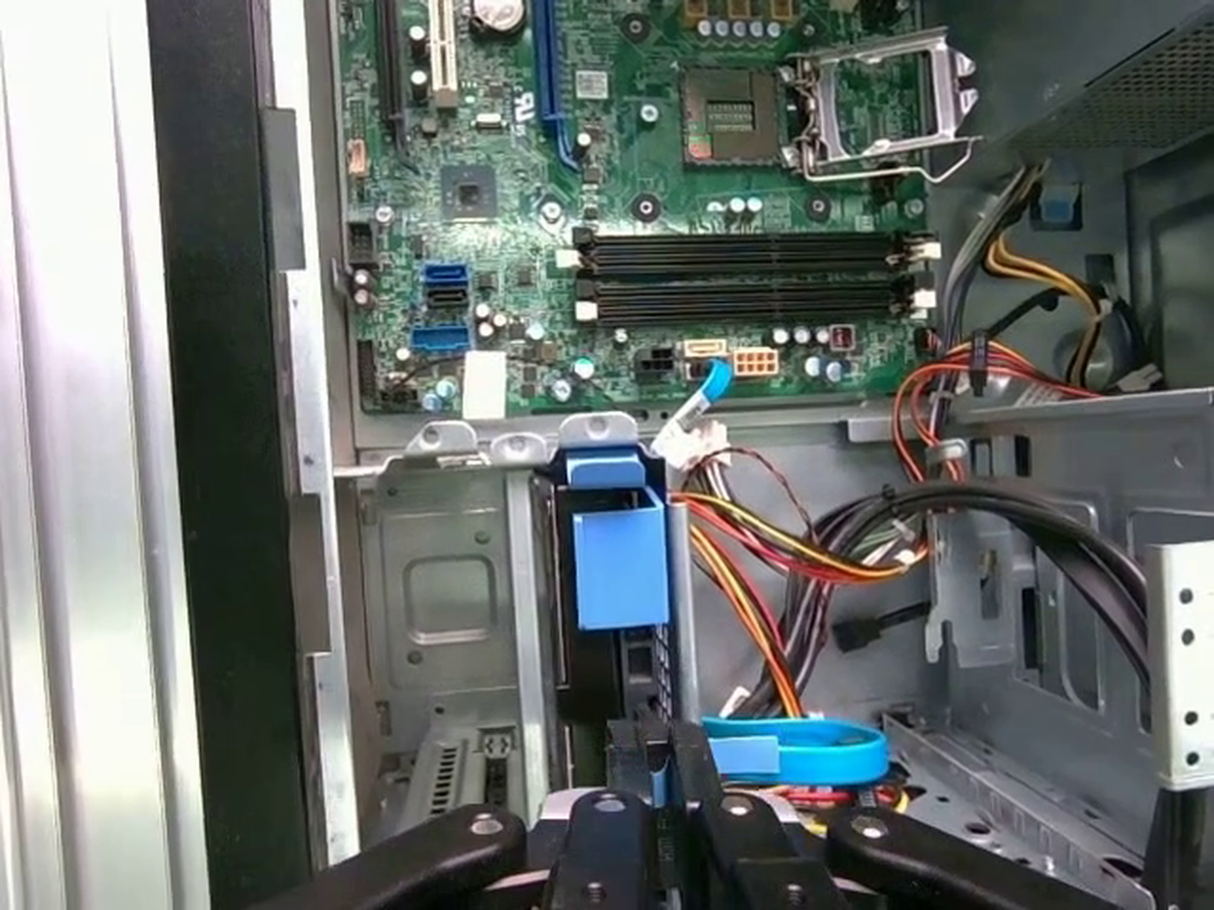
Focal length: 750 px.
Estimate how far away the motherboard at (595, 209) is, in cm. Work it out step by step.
Actual size ≈ 24.2 cm
Endpoints: (346, 209), (924, 209)
Apparent size = 924 − 346 = 578 px
Depth = focal length × actual size ÷ apparent size = 750 × 24.2 ÷ 578 = 31.4 cm
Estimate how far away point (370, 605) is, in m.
0.309
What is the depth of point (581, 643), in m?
0.169
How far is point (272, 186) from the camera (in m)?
0.144
